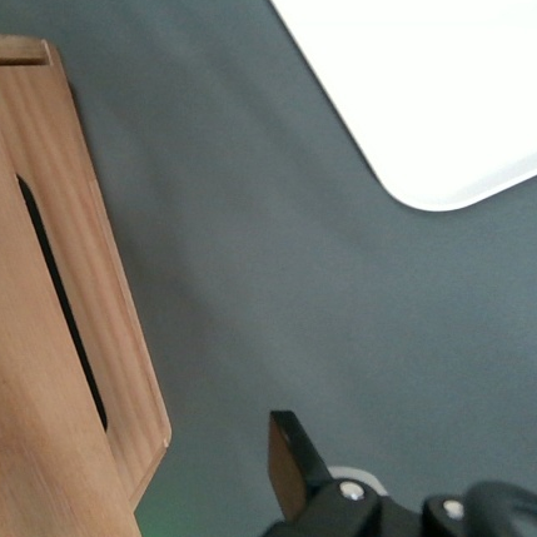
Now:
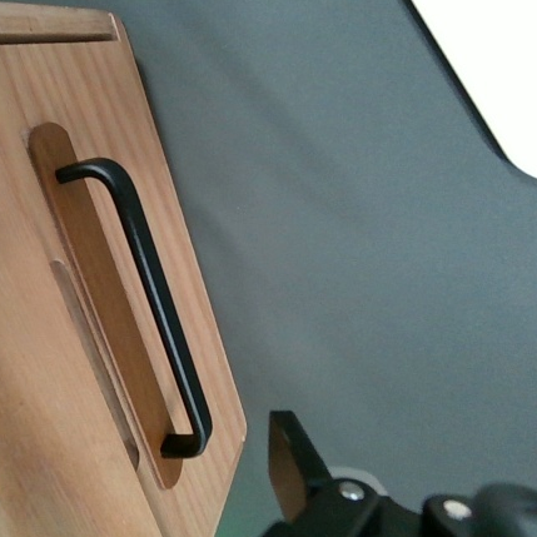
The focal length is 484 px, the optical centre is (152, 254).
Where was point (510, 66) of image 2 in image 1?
[383, 107]
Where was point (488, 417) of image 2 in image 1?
[382, 428]
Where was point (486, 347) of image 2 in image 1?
[378, 361]
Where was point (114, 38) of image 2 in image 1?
[46, 62]
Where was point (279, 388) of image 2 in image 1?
[199, 396]
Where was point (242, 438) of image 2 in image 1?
[163, 442]
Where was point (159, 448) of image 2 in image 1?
hidden
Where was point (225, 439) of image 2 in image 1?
[142, 442]
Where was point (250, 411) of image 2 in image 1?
[174, 417]
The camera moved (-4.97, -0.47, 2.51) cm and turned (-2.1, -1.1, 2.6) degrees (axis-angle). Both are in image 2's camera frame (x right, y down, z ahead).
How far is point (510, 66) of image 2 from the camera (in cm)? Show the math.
In image 1: (383, 107)
Lens distortion: small
With the camera's turn undone = (383, 107) rotated by (2.1, 1.1, -2.6) degrees = (390, 75)
Parallax in x = 390 - 510 = -120 px
Pixels from centre = 390 - 152 = 238 px
Depth = (focal length · move right - pixels from centre · move ahead) / parallax = (484 · (-4.97) - 238 · 2.51) / (-120) = (-2405.48 - 597.38) / (-120) = -3002.86 / (-120) = 25.0 cm
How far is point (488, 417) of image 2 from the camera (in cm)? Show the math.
In image 1: (382, 428)
Lens distortion: too large to triangulate
Estimated depth ≈ 32.9 cm
